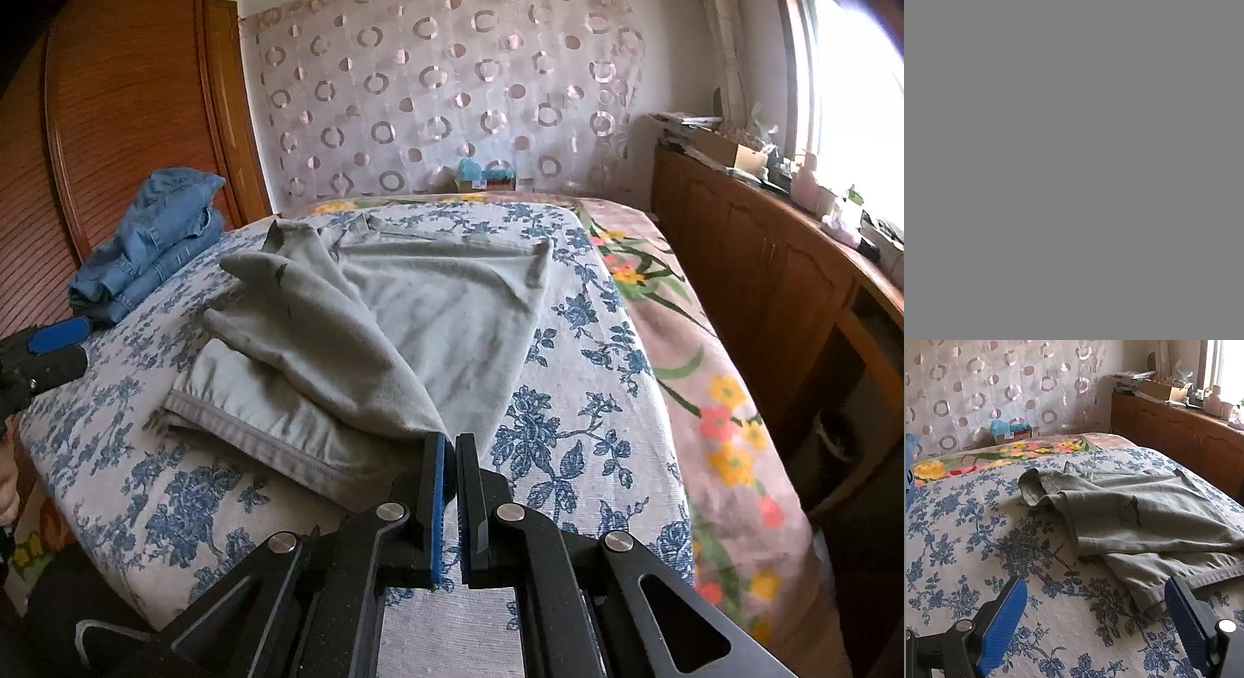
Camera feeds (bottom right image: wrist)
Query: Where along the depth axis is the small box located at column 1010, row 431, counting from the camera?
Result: approximately 171 cm
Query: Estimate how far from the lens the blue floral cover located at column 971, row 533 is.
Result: approximately 26 cm
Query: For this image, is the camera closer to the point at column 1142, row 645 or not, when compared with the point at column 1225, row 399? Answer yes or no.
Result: yes
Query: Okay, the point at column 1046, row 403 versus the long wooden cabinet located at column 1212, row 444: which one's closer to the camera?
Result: the long wooden cabinet located at column 1212, row 444
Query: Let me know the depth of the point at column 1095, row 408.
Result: approximately 202 cm
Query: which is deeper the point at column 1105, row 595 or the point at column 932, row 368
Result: the point at column 932, row 368
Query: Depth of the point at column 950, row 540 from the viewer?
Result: approximately 25 cm
